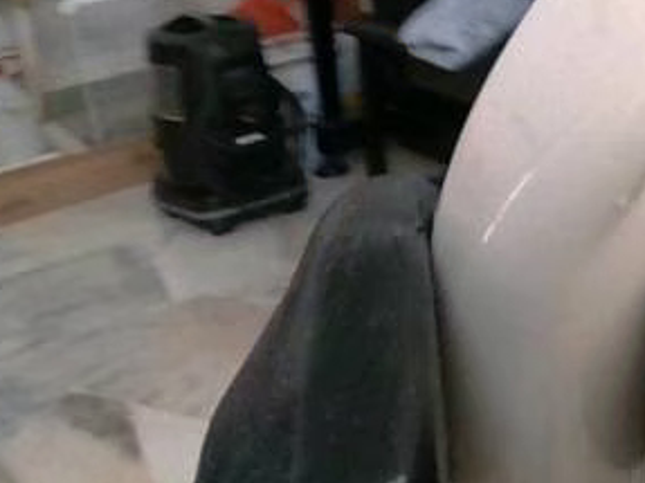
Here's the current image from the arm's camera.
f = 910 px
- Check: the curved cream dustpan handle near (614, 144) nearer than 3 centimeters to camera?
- nope
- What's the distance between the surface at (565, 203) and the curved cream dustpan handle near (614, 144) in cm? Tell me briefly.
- Roughly 0.5 centimeters.
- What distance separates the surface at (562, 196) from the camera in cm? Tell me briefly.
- Approximately 6.3 centimeters.
